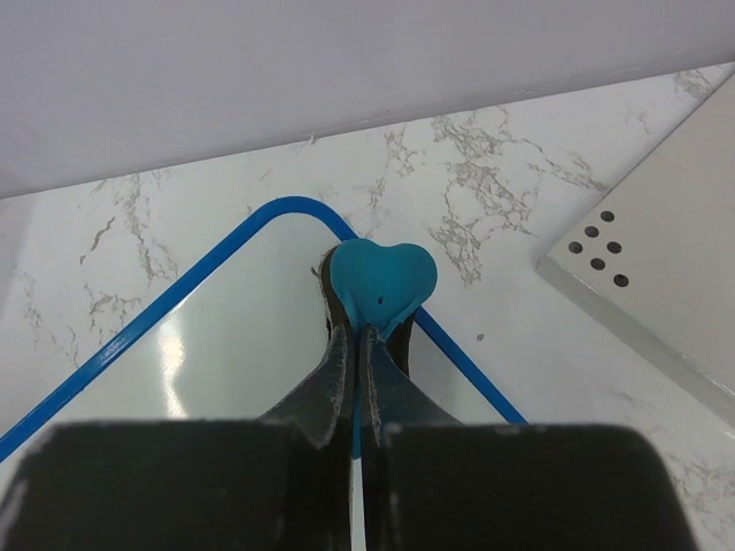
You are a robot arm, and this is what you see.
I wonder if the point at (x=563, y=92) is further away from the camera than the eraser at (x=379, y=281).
yes
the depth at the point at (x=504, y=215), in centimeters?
29.8 cm or so.
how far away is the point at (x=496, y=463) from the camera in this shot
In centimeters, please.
The camera is 3.3 cm from the point at (x=496, y=463).
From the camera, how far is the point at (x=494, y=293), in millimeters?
Somewhere near 278 mm.
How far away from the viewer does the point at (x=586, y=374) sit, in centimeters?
I'd estimate 25.0 cm.
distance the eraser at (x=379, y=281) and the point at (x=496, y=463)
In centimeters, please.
My estimate is 11.4 cm.
